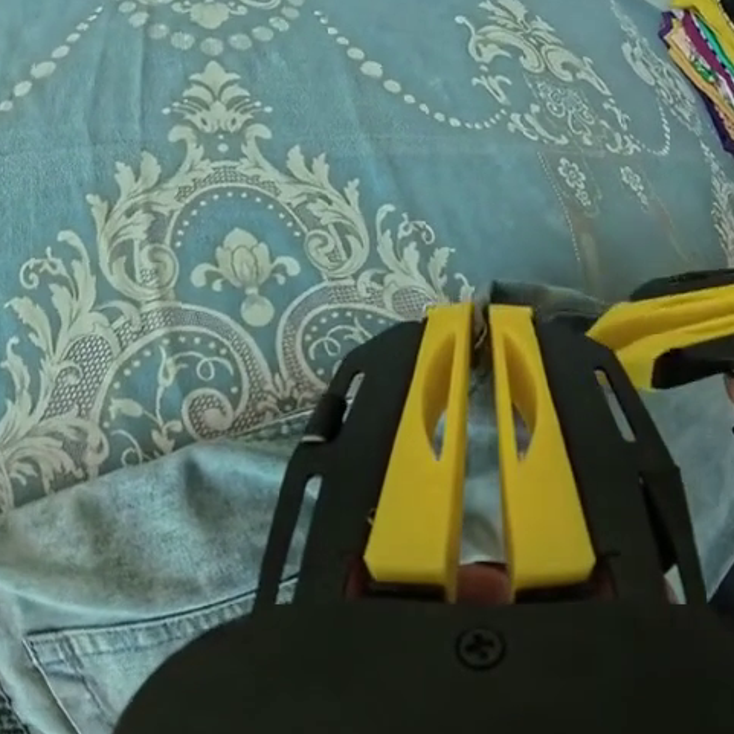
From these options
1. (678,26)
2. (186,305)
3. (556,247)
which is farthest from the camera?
(678,26)

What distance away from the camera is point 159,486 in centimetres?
25.1

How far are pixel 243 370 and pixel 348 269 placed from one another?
12.7 centimetres

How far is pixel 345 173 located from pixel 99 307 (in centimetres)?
25.0

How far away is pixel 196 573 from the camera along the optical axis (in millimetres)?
231

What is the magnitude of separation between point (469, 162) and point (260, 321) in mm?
300

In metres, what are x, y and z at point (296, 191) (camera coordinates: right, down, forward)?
(-0.070, -0.157, 0.376)

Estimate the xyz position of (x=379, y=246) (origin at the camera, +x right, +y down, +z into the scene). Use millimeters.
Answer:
(9, -111, 391)

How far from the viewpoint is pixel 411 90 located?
0.44m

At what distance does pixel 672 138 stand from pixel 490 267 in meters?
0.67

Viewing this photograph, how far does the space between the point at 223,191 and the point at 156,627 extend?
326 mm

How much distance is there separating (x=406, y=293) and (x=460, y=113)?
264mm

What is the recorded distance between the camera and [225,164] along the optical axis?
0.36 m

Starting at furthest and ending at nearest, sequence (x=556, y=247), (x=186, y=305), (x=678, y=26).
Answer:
(x=678, y=26)
(x=556, y=247)
(x=186, y=305)

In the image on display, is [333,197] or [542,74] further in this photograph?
[542,74]

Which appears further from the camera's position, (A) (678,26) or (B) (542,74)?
(A) (678,26)

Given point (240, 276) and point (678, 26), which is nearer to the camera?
point (240, 276)

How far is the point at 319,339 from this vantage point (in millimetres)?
356

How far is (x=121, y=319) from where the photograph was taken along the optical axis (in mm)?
309

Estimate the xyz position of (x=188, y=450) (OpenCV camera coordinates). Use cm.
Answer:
(-11.4, 5.3, 26.4)

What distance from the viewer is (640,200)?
1.812 feet

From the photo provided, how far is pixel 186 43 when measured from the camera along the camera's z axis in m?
0.36

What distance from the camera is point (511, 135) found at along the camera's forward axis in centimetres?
48.3
